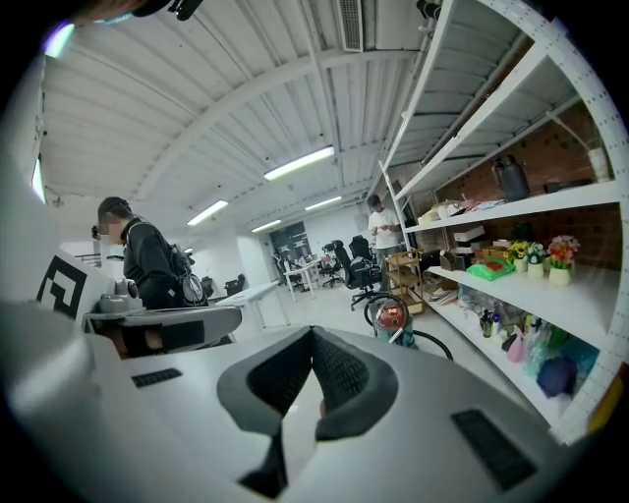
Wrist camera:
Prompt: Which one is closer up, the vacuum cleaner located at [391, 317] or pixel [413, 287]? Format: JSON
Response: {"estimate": "vacuum cleaner located at [391, 317]"}

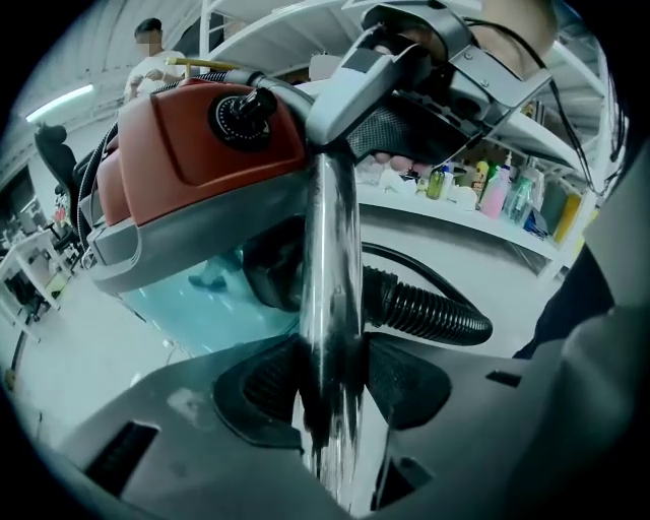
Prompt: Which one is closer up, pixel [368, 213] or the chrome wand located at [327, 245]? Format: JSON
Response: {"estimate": "chrome wand located at [327, 245]"}

